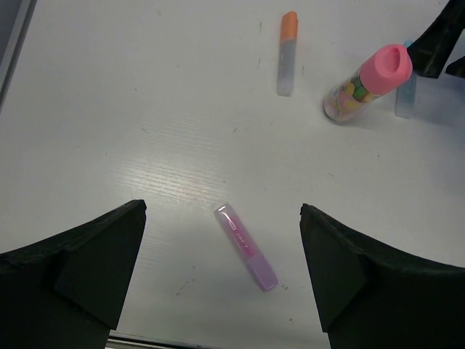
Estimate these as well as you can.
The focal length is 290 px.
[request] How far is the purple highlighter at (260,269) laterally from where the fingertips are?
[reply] 3.9 centimetres right
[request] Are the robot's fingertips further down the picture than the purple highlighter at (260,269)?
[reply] no
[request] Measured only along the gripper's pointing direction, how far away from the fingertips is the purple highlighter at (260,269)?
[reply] about 5.1 centimetres
